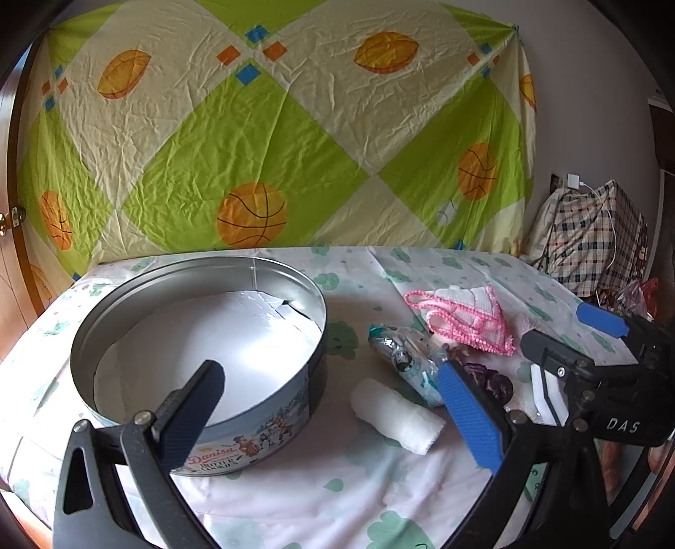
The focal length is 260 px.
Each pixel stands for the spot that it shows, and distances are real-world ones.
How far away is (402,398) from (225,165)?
0.48m

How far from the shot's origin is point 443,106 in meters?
0.43

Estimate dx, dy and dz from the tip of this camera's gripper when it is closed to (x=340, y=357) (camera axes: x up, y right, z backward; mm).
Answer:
(-38, 12, -139)

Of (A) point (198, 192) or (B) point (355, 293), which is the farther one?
(A) point (198, 192)

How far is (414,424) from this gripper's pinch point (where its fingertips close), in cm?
9.7

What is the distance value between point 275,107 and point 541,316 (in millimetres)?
616

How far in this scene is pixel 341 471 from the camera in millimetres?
155

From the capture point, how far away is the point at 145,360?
223 mm

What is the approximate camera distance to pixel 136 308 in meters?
0.27

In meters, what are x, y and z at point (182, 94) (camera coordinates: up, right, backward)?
(0.373, -0.283, -0.328)

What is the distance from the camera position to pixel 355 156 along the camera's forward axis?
46.7cm

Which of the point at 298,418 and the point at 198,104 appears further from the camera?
the point at 198,104

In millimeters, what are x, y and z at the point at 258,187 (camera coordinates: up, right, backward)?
(197, -139, -461)

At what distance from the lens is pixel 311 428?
0.19 m

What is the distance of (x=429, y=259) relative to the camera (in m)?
0.55

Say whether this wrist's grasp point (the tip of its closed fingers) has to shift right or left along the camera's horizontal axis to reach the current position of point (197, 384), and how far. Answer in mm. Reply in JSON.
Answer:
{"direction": "left", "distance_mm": 50}

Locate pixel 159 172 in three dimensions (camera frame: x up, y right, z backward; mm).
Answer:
(233, -341, -395)

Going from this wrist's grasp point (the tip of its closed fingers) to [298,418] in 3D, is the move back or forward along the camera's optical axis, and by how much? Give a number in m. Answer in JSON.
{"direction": "forward", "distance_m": 0.046}

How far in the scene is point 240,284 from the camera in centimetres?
35.0

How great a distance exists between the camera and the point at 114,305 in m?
0.23

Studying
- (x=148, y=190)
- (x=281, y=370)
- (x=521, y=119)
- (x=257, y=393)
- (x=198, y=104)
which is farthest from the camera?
(x=521, y=119)

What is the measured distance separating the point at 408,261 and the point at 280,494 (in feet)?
1.60

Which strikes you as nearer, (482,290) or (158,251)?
(482,290)

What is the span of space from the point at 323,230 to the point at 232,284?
270mm

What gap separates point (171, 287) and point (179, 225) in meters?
0.22

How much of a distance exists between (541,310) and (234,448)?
51.3 centimetres

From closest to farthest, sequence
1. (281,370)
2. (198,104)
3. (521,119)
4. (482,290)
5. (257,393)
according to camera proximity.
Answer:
(257,393)
(281,370)
(482,290)
(198,104)
(521,119)
